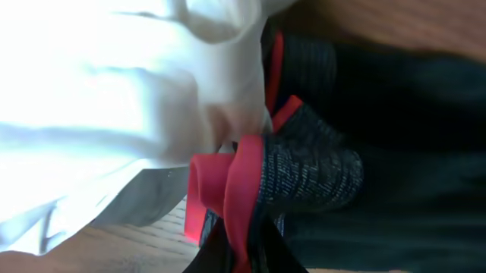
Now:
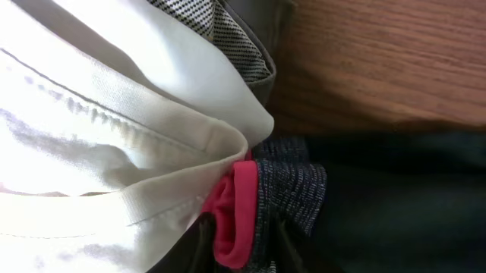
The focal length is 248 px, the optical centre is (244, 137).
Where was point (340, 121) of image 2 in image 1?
[367, 32]
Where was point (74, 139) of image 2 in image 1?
out of view
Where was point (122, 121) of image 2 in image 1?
out of view
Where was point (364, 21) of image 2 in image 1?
out of view
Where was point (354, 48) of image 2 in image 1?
out of view
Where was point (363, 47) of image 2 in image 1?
out of view
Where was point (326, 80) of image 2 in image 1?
out of view
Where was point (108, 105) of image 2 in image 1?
out of view
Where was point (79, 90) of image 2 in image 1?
out of view
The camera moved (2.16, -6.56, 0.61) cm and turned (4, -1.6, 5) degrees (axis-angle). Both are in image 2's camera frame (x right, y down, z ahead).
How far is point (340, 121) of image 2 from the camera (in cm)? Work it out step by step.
Match in image 1: (367, 32)
Lens distortion: small
Corrected for the turn = (367, 32) rotated by (-4, 1.6, -5) degrees = (363, 40)
Shift in y = 40 - 121 = -81 px
Pixels from centre = 40 - 137 = -97 px
Depth = (focal length · move down - pixels from centre · move ahead) / shift = (248 · (-6.56) - (-97) · 0.61) / (-81) = (-1626.88 - (-59.17)) / (-81) = -1567.71 / (-81) = 19.4 cm
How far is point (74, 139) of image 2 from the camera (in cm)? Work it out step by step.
Match in image 1: out of view, so can't triangulate
Depth by eye ≈ 7.9 cm
